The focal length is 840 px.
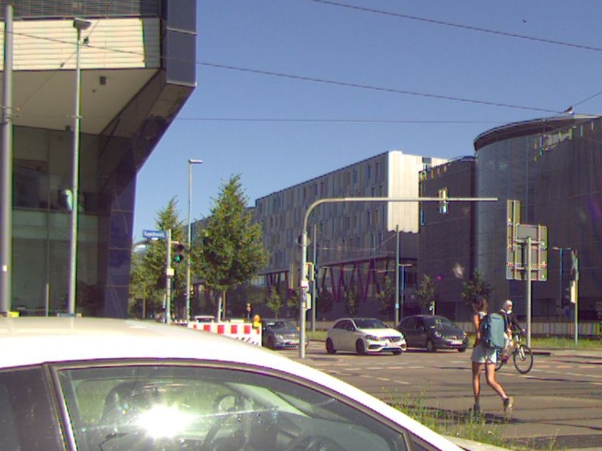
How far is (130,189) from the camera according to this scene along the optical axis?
3254 cm

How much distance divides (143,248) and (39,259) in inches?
303

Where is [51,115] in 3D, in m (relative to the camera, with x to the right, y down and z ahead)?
(-9.31, -3.89, 33.14)

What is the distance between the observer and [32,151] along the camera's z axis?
1356 inches

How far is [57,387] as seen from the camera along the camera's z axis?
2367 mm

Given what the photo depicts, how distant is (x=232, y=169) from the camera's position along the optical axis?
37.6m

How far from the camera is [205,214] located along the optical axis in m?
36.5

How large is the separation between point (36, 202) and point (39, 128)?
2.91 metres

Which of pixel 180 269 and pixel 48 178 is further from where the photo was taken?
pixel 180 269

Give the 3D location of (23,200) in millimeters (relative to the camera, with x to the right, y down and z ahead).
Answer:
(-11871, -941, 37638)

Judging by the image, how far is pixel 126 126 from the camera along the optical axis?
34437 millimetres

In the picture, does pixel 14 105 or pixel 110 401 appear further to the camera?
pixel 14 105

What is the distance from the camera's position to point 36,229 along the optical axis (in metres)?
34.6

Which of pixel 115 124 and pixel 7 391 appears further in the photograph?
pixel 115 124

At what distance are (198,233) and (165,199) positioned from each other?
1008cm

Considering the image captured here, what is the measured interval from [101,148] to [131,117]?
3174mm

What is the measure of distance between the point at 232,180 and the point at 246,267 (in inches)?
151

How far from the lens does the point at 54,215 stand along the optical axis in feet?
113

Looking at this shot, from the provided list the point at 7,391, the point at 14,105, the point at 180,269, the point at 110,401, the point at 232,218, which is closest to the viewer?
the point at 7,391

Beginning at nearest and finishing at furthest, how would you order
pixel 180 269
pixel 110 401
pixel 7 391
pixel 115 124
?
pixel 7 391, pixel 110 401, pixel 115 124, pixel 180 269

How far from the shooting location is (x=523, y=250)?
34010mm

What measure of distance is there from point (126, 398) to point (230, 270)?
33.9 metres

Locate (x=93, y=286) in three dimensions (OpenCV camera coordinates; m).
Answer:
(-8.31, 2.43, 34.61)
